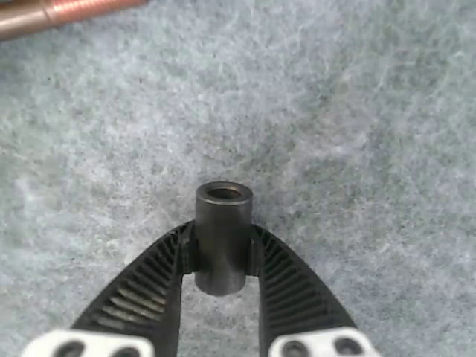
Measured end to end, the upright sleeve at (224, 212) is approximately 4.0 cm.
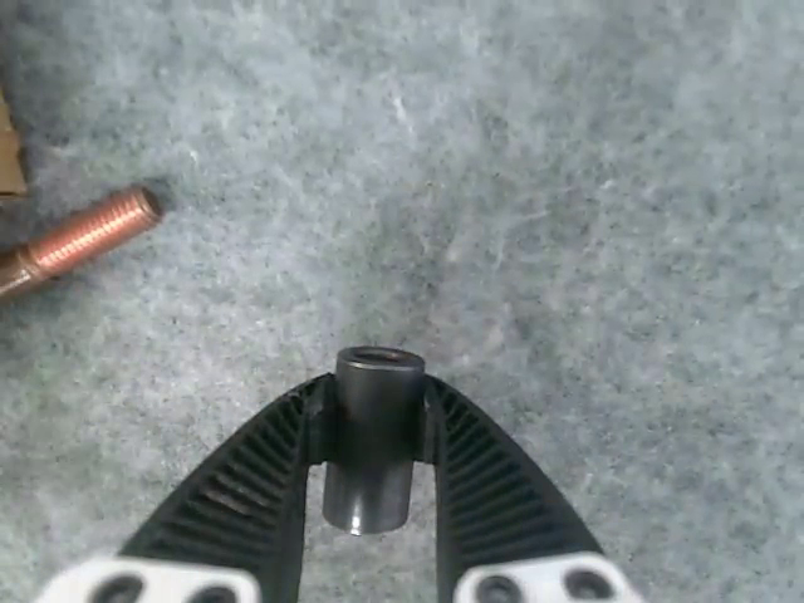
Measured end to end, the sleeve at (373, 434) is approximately 3.9 cm.
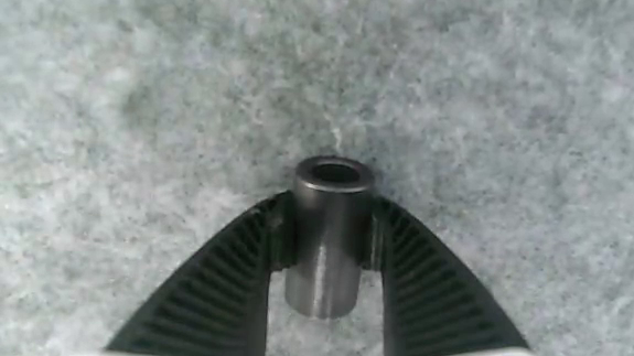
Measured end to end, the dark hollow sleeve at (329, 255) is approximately 3.9 cm.
